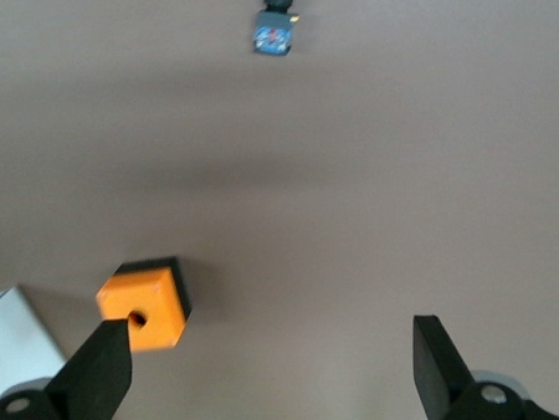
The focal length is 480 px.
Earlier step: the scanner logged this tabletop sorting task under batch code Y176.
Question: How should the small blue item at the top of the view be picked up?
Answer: Gently, by its sides.

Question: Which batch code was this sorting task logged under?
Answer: The task was logged under batch code Y176.

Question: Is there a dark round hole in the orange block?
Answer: Yes, the orange block has a dark round hole in it.

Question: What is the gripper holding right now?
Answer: The gripper isn't holding anything; its fingers are apart.

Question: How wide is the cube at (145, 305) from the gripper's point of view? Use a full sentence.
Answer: The width across the cube at (145, 305) works out to 9.6 cm.

